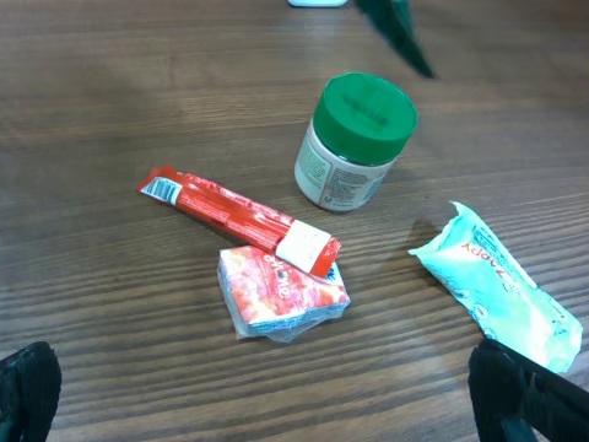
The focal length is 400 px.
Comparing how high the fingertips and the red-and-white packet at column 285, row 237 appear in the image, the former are lower.
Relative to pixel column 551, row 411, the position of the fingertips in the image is higher.
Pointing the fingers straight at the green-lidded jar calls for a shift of 0.06 m to the right and 0.02 m up.
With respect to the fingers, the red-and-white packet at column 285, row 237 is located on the right.
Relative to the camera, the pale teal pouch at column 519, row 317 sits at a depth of 0.27 m.
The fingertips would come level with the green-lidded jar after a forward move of 0.19 m.
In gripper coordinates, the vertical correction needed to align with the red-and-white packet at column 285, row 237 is 0.05 m down.
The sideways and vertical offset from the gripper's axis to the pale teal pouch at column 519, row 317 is 0.17 m to the right and 0.11 m down.
